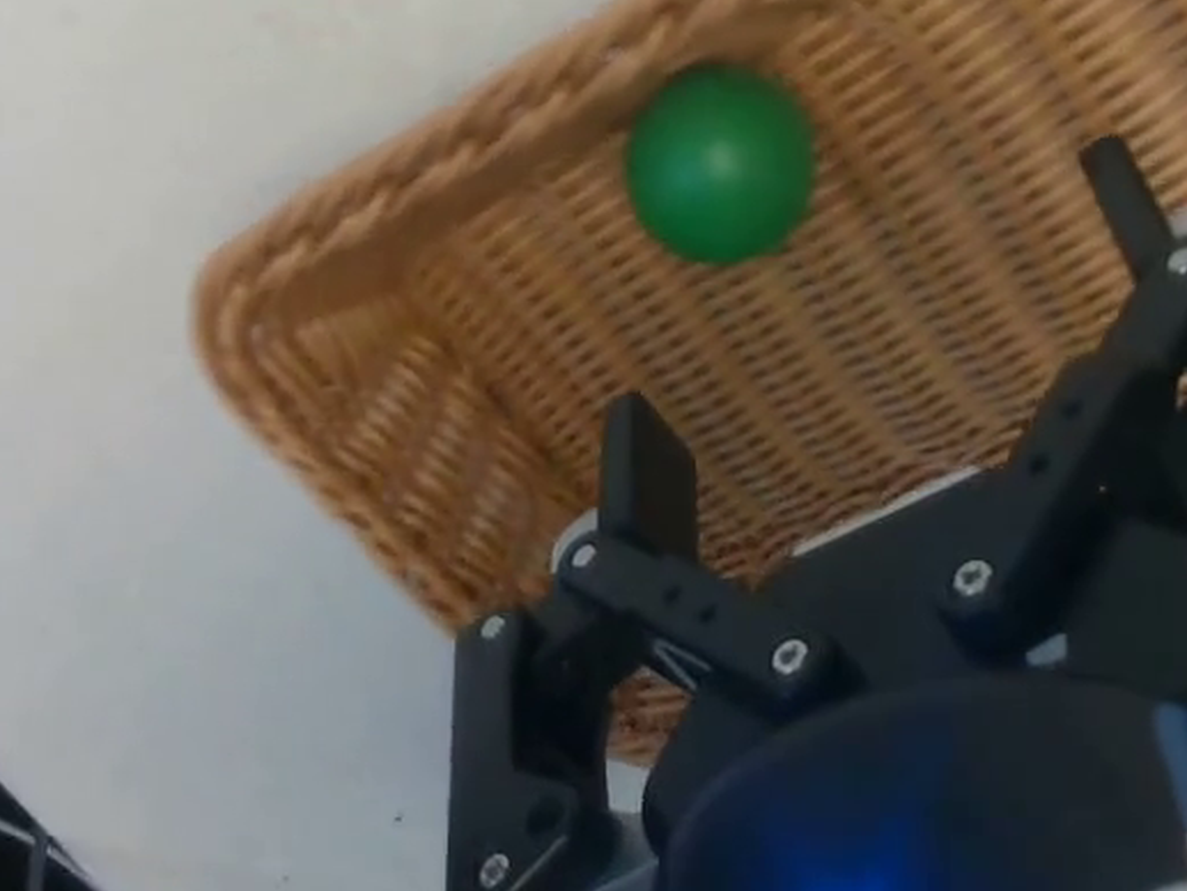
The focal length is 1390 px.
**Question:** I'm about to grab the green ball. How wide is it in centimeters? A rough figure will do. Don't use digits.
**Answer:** Four centimetres.

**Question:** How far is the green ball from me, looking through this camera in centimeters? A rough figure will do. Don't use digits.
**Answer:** Thirty centimetres.

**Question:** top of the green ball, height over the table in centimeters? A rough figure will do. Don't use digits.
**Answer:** Six centimetres.

